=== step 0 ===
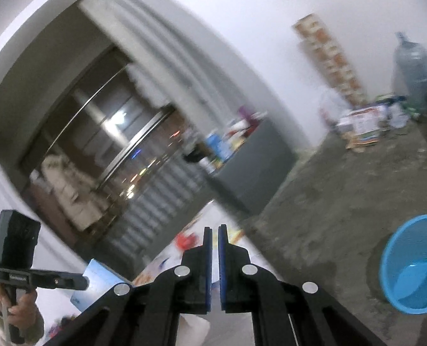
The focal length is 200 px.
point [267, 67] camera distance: 1132 millimeters.
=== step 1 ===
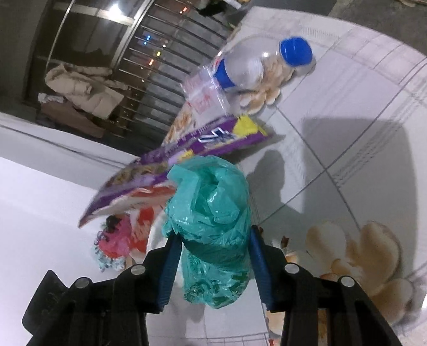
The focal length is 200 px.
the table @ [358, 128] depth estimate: 116 millimeters.
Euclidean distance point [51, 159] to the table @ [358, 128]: 1635 millimeters.
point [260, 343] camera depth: 115 millimeters.
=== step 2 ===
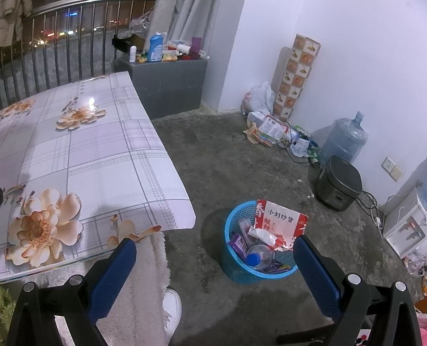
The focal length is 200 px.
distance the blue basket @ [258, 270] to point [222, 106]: 1295 millimeters.
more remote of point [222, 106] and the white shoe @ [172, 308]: Point [222, 106].
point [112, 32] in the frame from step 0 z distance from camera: 1115 millimeters.
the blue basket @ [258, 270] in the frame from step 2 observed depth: 441 millimeters.
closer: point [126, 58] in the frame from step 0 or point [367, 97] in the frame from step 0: Point [367, 97] in the frame from step 0.
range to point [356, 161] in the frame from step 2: 1175 millimeters.
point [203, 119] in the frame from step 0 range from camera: 1444 millimeters.
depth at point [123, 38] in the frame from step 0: 1153 millimeters.
